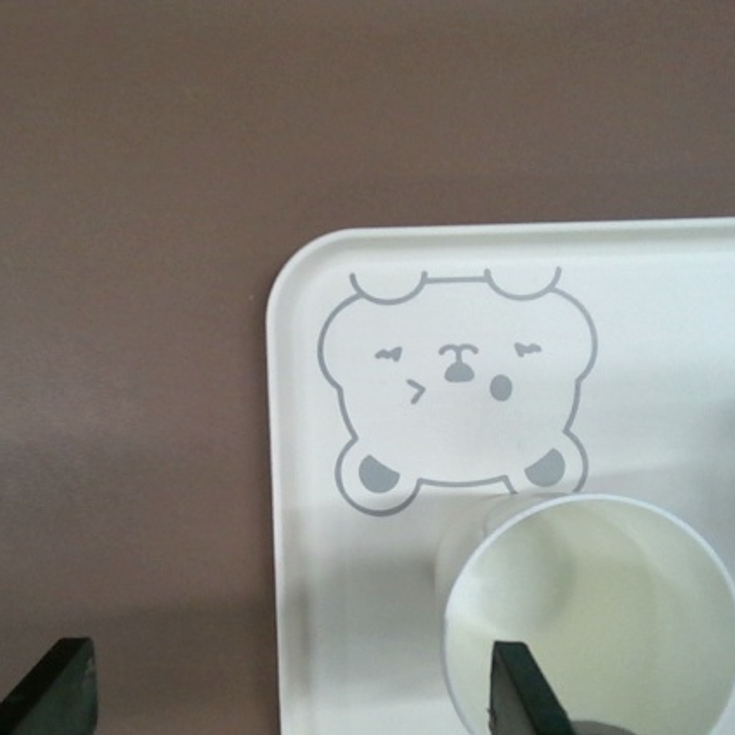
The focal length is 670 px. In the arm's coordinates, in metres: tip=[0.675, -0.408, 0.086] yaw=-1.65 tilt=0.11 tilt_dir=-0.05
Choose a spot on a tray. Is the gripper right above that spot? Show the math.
Tray: at (694, 368)
Where the gripper would land: (308, 595)
Error right in the picture ≈ 0.145 m
Error up in the picture ≈ 0.083 m
Picture right, in the arm's axes = (cos(yaw), sin(yaw)) = (cos(-1.65), sin(-1.65)) = (-0.079, -0.997)
Picture up, in the arm's axes = (-sin(yaw), cos(yaw)) = (0.997, -0.079)
Move = error right · picture right + error up · picture up = 0.145 · (-0.079, -0.997) + 0.083 · (0.997, -0.079) = (0.071, -0.151) m
New position = tip + move = (0.675, -0.408) + (0.071, -0.151) = (0.746, -0.559) m
Length of the move = √(0.071² + (-0.151)²) = 0.167 m
Lined up (within 0.02 m)? 0.167 ≥ 0.02, so no
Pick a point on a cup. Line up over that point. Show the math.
Cup: at (597, 559)
Where the gripper would land: (308, 595)
Error right in the picture ≈ 0.106 m
Error up in the picture ≈ 0.012 m
Picture right, in the arm's axes = (cos(yaw), sin(yaw)) = (cos(-1.65), sin(-1.65)) = (-0.079, -0.997)
Picture up, in the arm's axes = (-sin(yaw), cos(yaw)) = (0.997, -0.079)
Move = error right · picture right + error up · picture up = 0.106 · (-0.079, -0.997) + 0.012 · (0.997, -0.079) = (0.004, -0.107) m
New position = tip + move = (0.675, -0.408) + (0.004, -0.107) = (0.679, -0.515) m
Length of the move = √(0.004² + (-0.107)²) = 0.107 m
Already lined up (within 0.02 m)? 0.107 ≥ 0.02, so no
